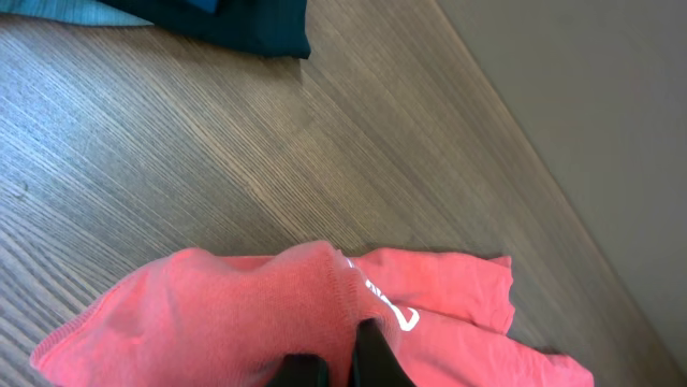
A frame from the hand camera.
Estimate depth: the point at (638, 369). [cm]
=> 62.9 centimeters, roughly.
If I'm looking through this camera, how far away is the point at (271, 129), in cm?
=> I'd estimate 31.5 centimeters.
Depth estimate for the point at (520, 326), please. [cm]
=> It's roughly 46.4 centimeters from the lens.
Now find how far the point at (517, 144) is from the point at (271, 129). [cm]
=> The distance is about 39.3 centimeters.
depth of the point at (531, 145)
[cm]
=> Estimated at 54.8 centimeters.
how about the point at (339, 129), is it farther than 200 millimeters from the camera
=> Yes
